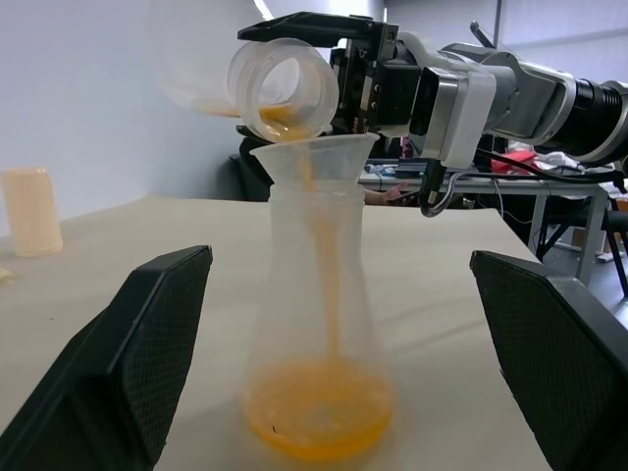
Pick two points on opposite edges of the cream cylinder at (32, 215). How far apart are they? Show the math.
True size ≈ 11.9 cm
Opposite edges: (22, 168), (41, 254)
Size in pixels = sqrt((41 - 22)^2 + (254 - 168)^2) = 88 px
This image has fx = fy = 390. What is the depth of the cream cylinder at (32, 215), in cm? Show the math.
Depth = focal length * true size / size in pixels = 390 * 11.9 / 88 = 52.7 cm
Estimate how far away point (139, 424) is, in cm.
6.2
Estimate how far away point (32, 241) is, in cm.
52.5
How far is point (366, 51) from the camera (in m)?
0.210
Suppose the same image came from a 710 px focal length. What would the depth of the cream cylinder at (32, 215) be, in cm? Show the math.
Depth = focal length * true size / size in pixels = 710 * 11.9 / 88 = 96.0 cm
